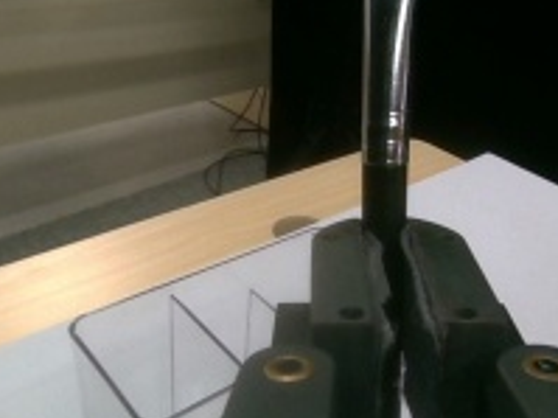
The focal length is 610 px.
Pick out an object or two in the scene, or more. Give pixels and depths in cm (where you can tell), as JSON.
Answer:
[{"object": "brush", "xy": [391, 51], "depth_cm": 10.4}, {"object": "clear box", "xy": [178, 352]}]

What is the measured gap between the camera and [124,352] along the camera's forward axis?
240mm

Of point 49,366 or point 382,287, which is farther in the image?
point 49,366

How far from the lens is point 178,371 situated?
0.252 m

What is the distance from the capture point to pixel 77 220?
1.713m

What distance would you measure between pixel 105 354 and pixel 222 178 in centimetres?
177.1

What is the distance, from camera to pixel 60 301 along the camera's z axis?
415 mm

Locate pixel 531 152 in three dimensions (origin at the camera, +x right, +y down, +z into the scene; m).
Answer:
(0.494, -0.110, 1.159)

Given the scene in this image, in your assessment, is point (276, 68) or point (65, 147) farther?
point (65, 147)

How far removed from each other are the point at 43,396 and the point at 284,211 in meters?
0.269

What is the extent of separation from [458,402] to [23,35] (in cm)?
149.6

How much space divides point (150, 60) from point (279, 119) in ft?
1.333

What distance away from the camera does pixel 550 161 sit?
1.128 meters

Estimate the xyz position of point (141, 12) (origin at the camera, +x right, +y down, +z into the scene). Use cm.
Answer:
(-33.8, -48.7, 156.2)

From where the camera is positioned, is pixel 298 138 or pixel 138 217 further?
pixel 138 217

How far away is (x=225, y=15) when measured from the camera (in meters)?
1.741

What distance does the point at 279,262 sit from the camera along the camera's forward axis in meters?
0.282

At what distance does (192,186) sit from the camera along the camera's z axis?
1.930 meters
